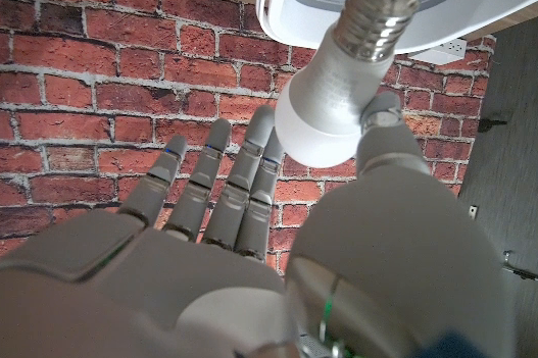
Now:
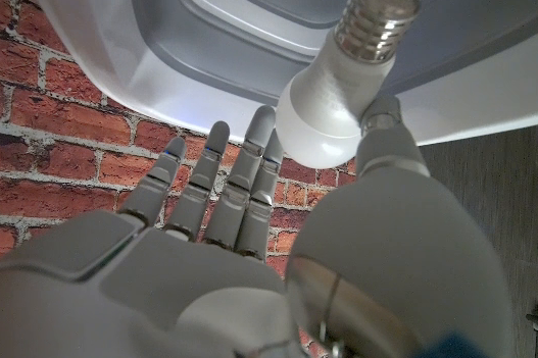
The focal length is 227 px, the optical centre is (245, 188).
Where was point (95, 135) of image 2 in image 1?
[213, 81]
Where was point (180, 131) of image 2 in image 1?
[273, 69]
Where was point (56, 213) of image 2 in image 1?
[196, 141]
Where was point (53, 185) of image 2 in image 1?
[192, 122]
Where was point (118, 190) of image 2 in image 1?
[231, 123]
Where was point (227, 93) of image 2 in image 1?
[333, 12]
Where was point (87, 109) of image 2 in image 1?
[206, 62]
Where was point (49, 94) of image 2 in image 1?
[183, 54]
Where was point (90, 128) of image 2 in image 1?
[210, 76]
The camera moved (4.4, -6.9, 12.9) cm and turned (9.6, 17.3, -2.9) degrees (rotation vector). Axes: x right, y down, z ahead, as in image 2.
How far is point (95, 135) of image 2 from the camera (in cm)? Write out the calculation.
Match in image 1: (213, 81)
Lens distortion: small, but non-square pixels can throw off triangulation
Estimated depth ≈ 44.0 cm
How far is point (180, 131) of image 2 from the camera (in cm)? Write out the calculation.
Match in image 1: (273, 69)
Lens distortion: small, but non-square pixels can throw off triangulation
Estimated depth ≈ 51.6 cm
